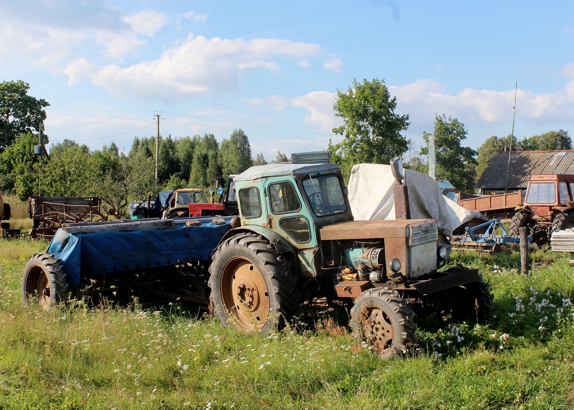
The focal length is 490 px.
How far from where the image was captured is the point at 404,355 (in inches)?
195

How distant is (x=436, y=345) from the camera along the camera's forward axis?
5330mm

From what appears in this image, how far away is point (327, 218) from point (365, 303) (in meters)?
1.39

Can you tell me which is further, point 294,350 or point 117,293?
point 117,293

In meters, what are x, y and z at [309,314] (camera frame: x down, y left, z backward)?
(1.48, -0.31, -6.64)

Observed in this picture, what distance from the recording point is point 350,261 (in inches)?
238

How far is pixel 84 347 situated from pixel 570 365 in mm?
4955

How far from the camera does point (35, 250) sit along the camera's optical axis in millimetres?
12815

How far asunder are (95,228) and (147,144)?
5495cm

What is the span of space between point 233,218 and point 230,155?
45.9m

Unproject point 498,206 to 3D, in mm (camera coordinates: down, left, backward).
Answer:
(36, -7436, -17246)

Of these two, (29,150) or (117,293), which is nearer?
(117,293)

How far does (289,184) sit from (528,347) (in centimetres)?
330

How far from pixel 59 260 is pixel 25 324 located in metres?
1.31

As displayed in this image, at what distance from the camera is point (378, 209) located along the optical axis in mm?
12069

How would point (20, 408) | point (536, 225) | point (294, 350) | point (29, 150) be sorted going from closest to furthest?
point (20, 408), point (294, 350), point (536, 225), point (29, 150)

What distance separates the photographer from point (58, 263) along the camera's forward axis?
275 inches

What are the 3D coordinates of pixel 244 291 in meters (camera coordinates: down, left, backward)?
(1.13, 0.55, -6.44)

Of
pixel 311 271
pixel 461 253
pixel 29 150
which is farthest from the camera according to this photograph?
pixel 29 150

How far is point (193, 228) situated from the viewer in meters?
8.36

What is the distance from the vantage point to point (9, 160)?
119ft

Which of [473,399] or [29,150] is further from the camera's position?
[29,150]

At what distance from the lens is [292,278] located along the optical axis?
237 inches
